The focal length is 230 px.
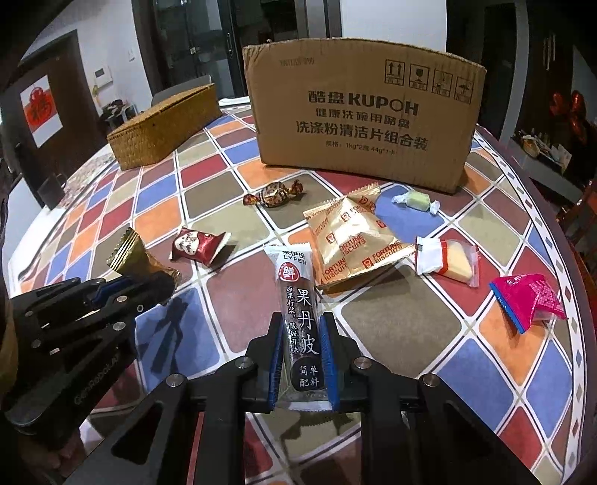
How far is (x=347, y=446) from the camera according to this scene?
0.092m

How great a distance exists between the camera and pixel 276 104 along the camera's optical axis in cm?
19.2

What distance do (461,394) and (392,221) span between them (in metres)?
0.150

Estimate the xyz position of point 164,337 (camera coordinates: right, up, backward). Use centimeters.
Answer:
(-10.1, -5.9, -14.0)

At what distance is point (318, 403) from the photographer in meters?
0.084

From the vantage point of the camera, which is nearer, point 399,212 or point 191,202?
point 399,212

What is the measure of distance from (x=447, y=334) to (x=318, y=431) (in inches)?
3.99

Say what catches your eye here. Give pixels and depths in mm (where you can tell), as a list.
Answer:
- green candy (416, 200): 195 mm
- long dark fruit-leather bar (299, 299): 111 mm
- pink packet (528, 300)
- cardboard box (362, 112): 175 mm
- twist-wrapped candy (274, 195): 203 mm
- gold fortune biscuit bag (351, 239): 142 mm

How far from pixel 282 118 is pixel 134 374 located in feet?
0.867

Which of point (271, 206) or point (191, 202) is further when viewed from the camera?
point (191, 202)

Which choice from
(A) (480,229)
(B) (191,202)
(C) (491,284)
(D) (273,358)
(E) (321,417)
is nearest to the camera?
(D) (273,358)

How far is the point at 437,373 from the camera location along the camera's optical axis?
0.110 metres

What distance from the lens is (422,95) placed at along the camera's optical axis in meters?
0.140

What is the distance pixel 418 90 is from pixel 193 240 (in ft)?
0.746

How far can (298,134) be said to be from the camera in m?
0.215

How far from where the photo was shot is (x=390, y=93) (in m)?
0.151

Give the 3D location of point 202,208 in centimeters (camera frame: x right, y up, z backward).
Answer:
(-10.6, 5.2, -22.6)

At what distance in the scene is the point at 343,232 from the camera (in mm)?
145
